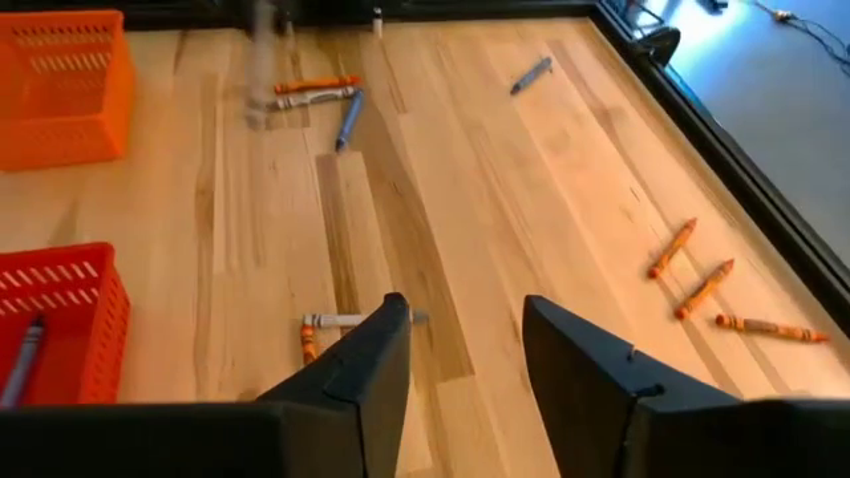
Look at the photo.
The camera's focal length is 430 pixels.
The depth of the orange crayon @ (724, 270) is 14.9 inches.
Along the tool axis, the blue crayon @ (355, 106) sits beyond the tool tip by 14.5 inches.
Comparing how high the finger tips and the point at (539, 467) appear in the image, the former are higher.
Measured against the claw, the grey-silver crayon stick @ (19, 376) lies left.
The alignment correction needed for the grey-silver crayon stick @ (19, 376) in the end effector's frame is 10.6 inches left and 4.7 inches down.
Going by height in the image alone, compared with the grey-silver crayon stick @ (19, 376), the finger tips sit higher.
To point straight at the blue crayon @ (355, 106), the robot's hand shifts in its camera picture up.
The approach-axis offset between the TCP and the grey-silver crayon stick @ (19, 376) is 4.9 inches.
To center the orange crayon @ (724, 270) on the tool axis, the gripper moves 9.7 inches right and 4.1 inches down.
